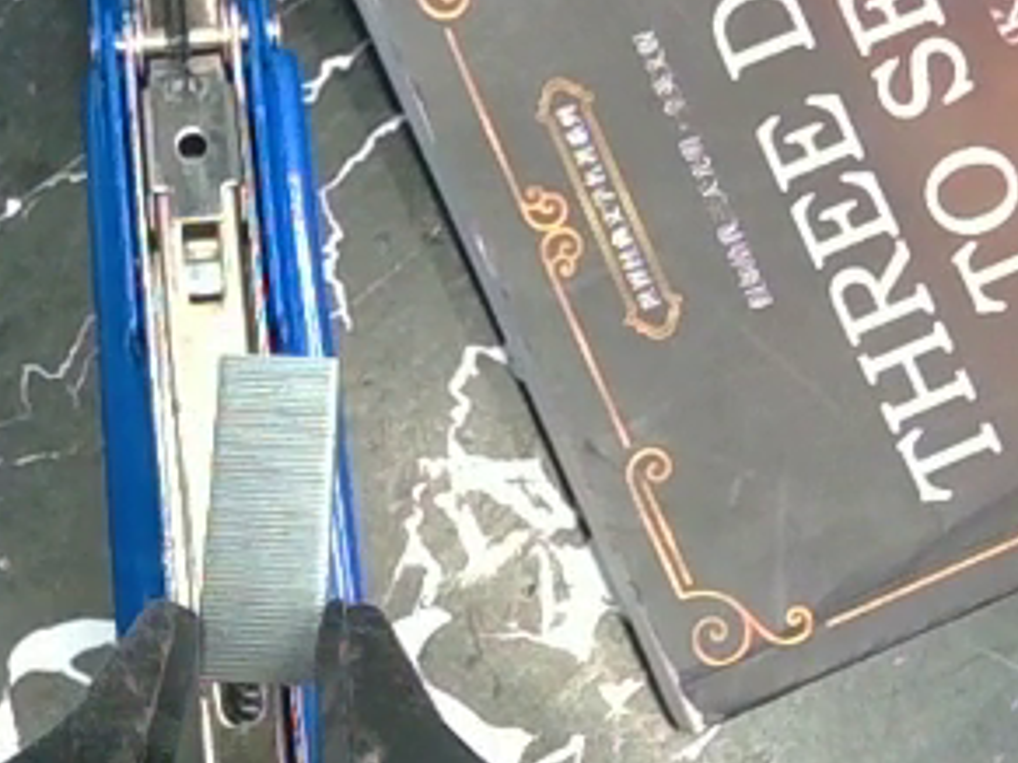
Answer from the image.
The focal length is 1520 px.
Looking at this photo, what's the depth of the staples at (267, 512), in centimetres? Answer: 14.9 centimetres
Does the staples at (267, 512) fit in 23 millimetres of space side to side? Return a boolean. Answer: True
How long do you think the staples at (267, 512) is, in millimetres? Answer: 32 millimetres
